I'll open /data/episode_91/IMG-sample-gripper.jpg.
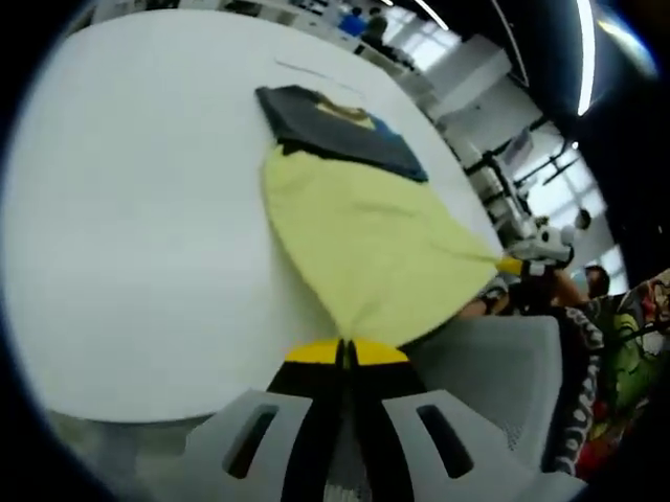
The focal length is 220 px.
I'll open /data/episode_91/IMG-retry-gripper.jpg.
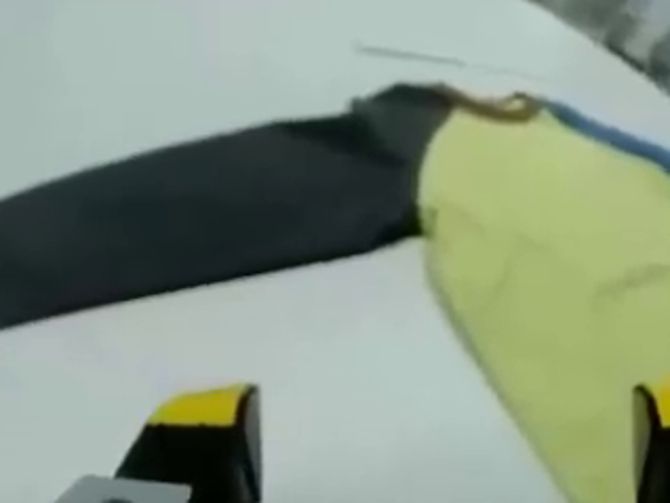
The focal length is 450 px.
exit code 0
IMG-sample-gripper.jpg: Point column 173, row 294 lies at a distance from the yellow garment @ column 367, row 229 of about 196 mm.
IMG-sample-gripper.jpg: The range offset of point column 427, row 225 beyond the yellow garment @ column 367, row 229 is 91 mm.
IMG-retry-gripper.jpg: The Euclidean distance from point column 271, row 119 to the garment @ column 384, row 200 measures 117 mm.
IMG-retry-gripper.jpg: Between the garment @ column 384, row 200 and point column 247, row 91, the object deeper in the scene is point column 247, row 91.
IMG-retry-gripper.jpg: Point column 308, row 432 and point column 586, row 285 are 197 mm apart.
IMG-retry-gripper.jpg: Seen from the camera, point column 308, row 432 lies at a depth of 172 mm.
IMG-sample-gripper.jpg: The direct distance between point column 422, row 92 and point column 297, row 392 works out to 2945 mm.
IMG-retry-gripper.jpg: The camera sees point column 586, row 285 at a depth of 254 mm.
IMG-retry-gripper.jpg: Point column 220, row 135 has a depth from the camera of 301 mm.
